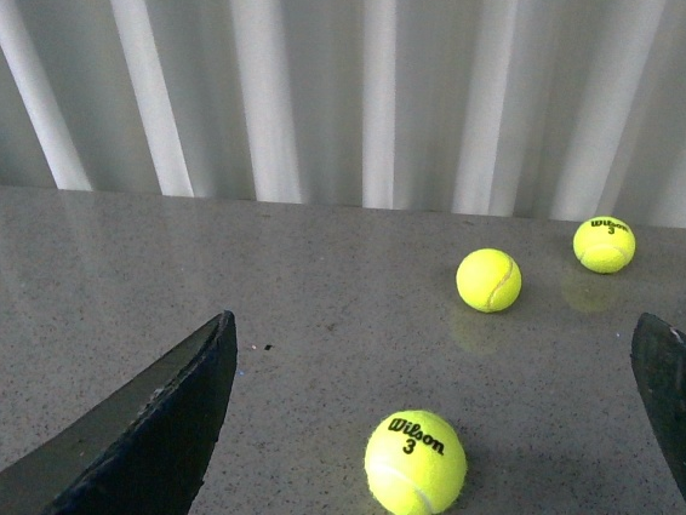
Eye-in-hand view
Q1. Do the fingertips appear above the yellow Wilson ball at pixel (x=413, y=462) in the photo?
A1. yes

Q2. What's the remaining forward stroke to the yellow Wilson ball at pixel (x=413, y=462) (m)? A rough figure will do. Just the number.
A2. 0.11

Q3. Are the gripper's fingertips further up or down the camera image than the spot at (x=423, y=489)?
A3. up

